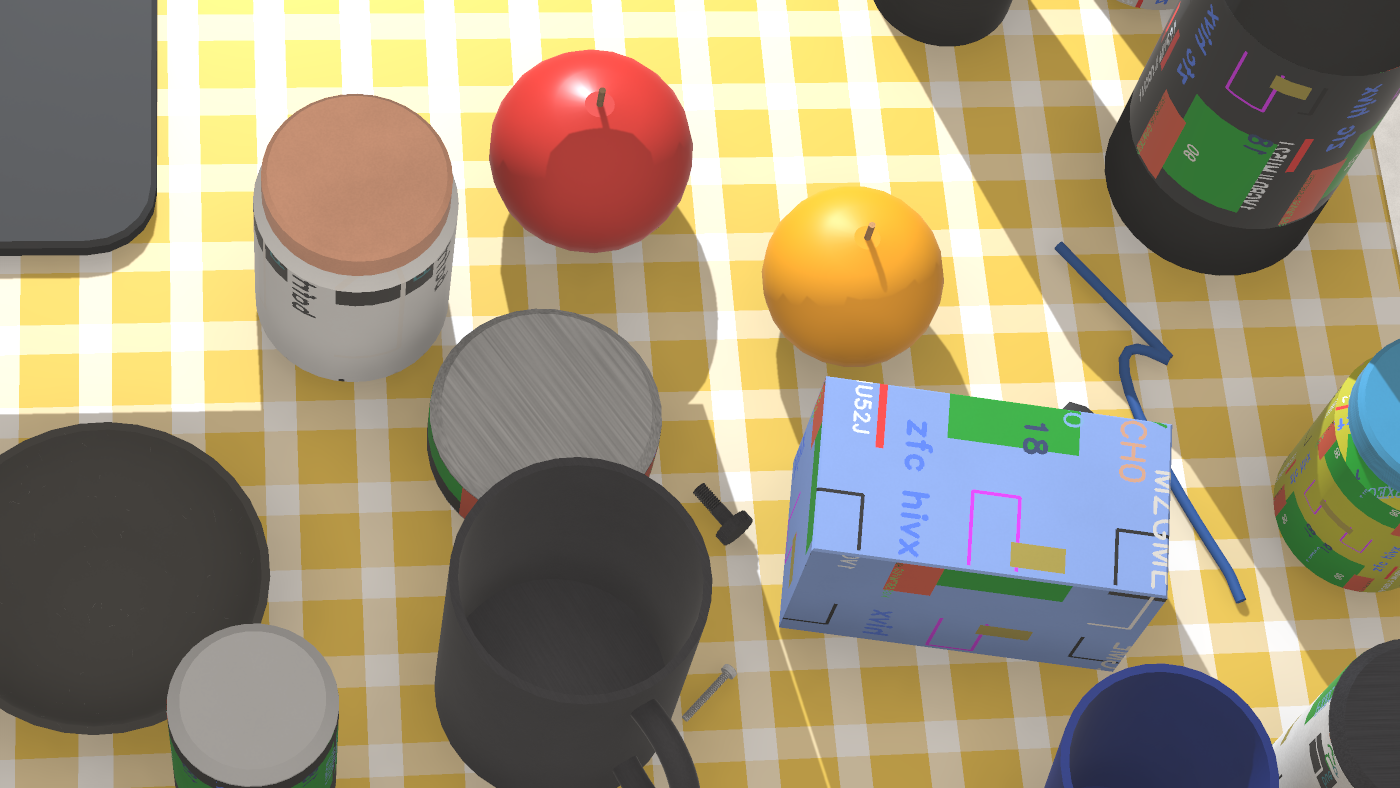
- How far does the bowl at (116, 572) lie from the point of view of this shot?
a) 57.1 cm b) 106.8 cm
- b)
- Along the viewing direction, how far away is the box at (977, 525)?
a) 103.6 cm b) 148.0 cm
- a)
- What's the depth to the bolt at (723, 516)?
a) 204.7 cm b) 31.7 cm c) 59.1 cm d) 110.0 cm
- d)
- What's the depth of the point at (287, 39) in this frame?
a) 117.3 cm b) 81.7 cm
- a)
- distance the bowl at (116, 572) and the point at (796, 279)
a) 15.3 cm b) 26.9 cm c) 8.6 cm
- b)
